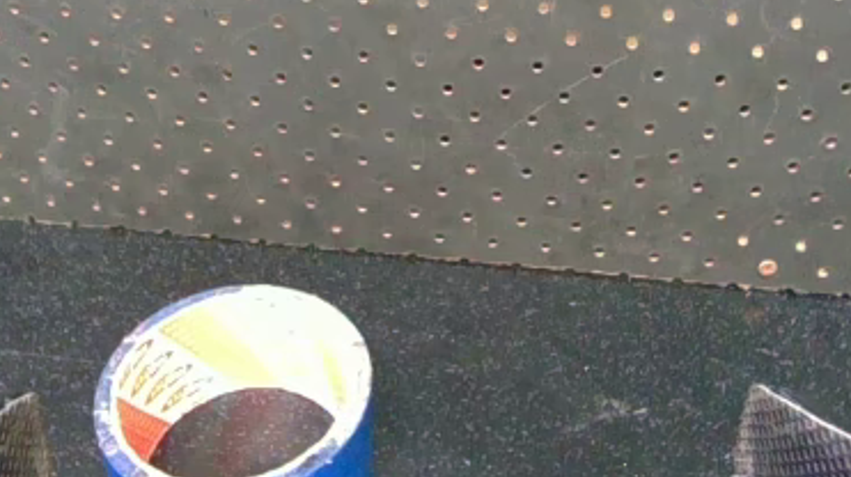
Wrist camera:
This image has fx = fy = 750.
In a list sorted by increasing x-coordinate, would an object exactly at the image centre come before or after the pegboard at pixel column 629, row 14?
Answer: before
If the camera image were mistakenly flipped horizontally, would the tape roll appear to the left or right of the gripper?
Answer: right
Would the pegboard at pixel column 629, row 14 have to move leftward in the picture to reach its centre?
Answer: yes
